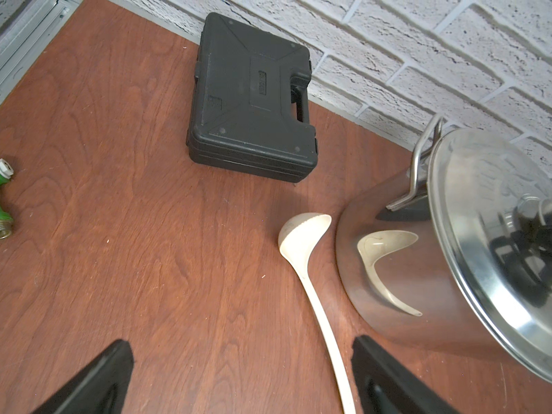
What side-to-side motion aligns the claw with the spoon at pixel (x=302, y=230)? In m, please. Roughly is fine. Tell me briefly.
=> Looks like 0.08 metres right.
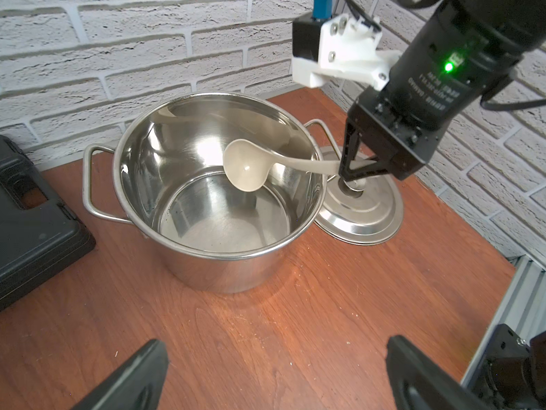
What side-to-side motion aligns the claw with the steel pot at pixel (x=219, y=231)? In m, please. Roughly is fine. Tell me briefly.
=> Looks like 0.10 metres left.
